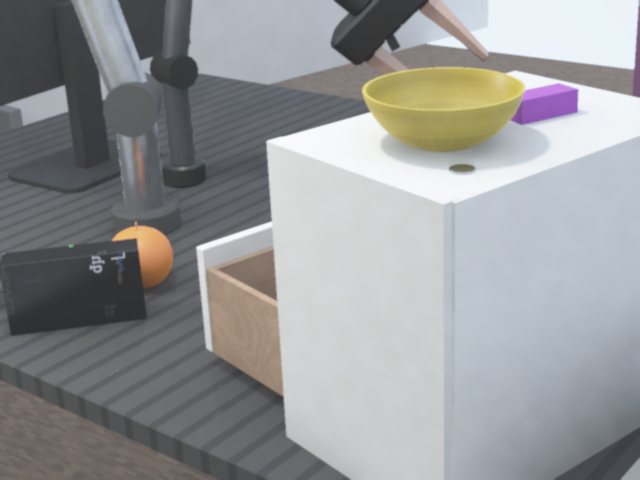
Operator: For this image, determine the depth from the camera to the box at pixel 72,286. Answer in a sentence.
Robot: The distance between the lens and the box at pixel 72,286 is 1.30 metres.
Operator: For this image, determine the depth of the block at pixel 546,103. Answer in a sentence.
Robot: The distance between the lens and the block at pixel 546,103 is 0.98 metres.
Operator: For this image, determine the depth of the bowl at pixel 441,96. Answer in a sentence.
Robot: The distance between the lens and the bowl at pixel 441,96 is 0.99 metres.
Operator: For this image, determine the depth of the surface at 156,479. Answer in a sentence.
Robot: The distance between the lens and the surface at 156,479 is 2.51 metres.
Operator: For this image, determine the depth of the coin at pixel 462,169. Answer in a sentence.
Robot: The distance between the lens and the coin at pixel 462,169 is 0.87 metres.
